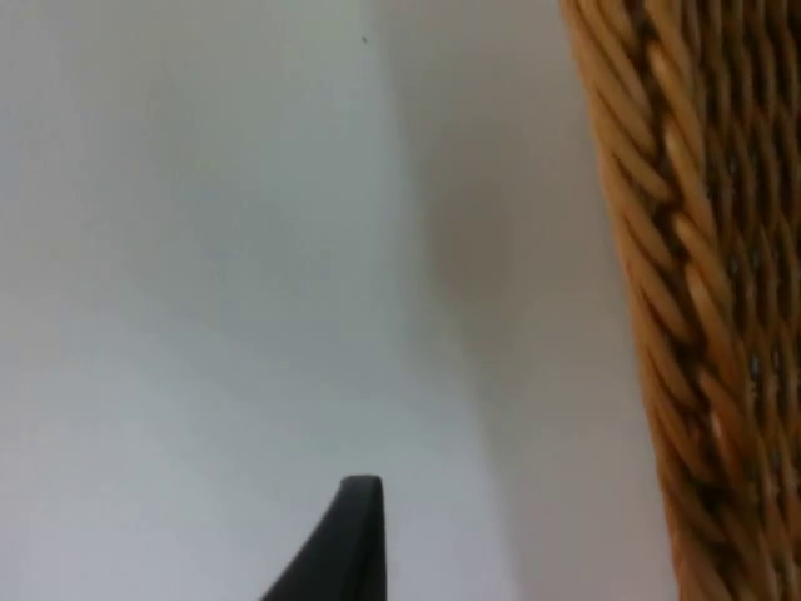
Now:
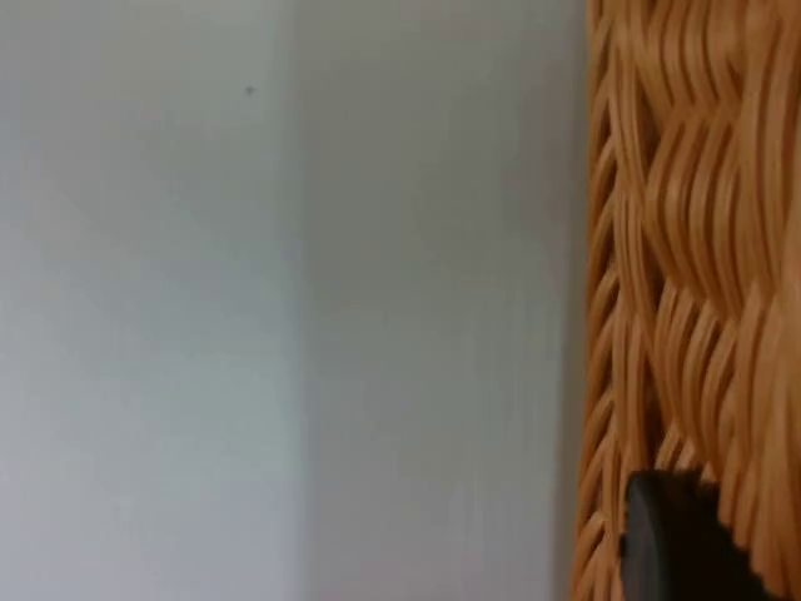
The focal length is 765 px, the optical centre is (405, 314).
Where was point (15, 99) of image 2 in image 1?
[192, 68]
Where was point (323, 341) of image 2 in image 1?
[449, 276]
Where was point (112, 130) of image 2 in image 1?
[267, 91]
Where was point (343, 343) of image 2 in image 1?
[468, 279]
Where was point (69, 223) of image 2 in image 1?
[233, 172]
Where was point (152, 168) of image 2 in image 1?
[299, 121]
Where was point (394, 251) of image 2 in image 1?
[511, 189]
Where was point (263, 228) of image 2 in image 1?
[393, 171]
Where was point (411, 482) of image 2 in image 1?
[540, 419]
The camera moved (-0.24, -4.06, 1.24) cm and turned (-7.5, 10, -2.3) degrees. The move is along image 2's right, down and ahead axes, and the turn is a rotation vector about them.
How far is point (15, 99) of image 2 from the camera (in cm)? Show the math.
Match in image 1: (192, 68)
Lens distortion: small
Without the rotation = (192, 68) rotated by (7.5, -10, 2.3) degrees = (36, -83)
Shift in y = -83 - 99 = -182 px
Pixels from centre = -83 - 314 = -397 px
Depth = (focal length * move down - pixels from centre * move ahead) / shift = (765 * (-4.06) - (-397) * 1.24) / (-182) = (-3105.9 - (-492.28)) / (-182) = -2613.62 / (-182) = 14.4 cm
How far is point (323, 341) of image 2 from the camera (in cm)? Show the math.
Match in image 1: (449, 276)
Lens distortion: small
Without the rotation = (449, 276) rotated by (7.5, -10, 2.3) degrees = (318, 173)
Shift in y = 173 - 341 = -168 px
Pixels from centre = 173 - 314 = -141 px
Depth = (focal length * move down - pixels from centre * move ahead) / shift = (765 * (-4.06) - (-141) * 1.24) / (-168) = (-3105.9 - (-174.84)) / (-168) = -2931.06 / (-168) = 17.4 cm
